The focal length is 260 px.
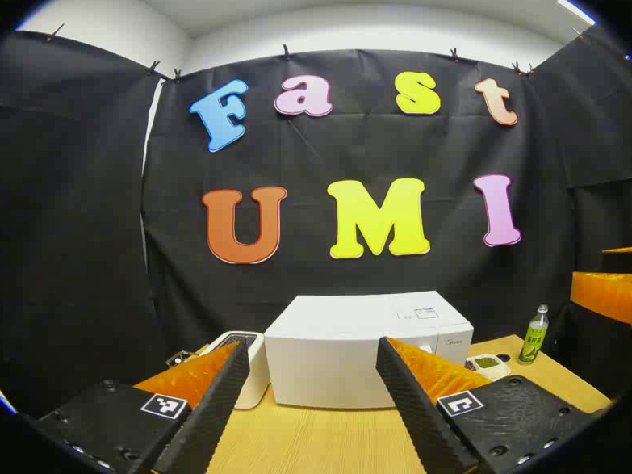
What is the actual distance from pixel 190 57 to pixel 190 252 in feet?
3.418

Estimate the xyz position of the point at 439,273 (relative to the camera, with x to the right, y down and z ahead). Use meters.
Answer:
(0.409, 0.138, 0.779)

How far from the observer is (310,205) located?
834mm

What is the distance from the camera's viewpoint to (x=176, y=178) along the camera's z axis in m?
0.821

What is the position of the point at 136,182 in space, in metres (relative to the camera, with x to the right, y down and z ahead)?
(-0.651, -0.219, 0.751)

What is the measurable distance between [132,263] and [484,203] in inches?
49.16

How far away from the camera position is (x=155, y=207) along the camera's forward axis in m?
0.809

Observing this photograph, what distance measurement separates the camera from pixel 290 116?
84.3 cm

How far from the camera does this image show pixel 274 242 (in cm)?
83.1

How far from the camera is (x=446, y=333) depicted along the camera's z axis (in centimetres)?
37.4

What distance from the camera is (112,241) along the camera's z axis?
0.668m

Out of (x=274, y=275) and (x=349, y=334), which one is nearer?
(x=349, y=334)

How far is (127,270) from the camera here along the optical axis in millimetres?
714

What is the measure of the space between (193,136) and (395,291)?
0.974m

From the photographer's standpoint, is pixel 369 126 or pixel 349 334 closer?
pixel 349 334

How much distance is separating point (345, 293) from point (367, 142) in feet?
1.934

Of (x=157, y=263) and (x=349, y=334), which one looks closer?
(x=349, y=334)

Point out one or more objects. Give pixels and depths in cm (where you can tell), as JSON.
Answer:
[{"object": "white toaster", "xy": [257, 363], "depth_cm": 49.0}, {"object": "white microwave oven", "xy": [361, 346], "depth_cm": 39.7}, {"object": "green bottle", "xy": [535, 334]}]
